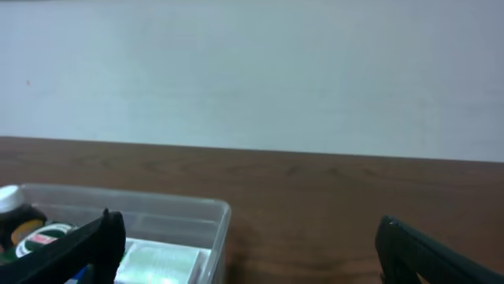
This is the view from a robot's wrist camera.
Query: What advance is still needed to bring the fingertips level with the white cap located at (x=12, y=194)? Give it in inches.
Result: 7.5
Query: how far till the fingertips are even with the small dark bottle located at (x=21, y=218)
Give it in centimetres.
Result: 18.4
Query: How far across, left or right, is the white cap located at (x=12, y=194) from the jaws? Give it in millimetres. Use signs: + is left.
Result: +302
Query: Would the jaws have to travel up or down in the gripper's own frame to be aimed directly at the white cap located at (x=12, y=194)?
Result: down
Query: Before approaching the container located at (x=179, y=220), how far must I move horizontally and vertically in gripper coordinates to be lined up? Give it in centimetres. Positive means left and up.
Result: [+9.5, -16.5]
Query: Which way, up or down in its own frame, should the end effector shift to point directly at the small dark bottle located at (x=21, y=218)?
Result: down
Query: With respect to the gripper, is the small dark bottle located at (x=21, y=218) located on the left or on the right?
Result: left
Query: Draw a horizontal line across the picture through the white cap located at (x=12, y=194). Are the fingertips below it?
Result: Yes
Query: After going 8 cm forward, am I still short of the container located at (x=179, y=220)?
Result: Yes
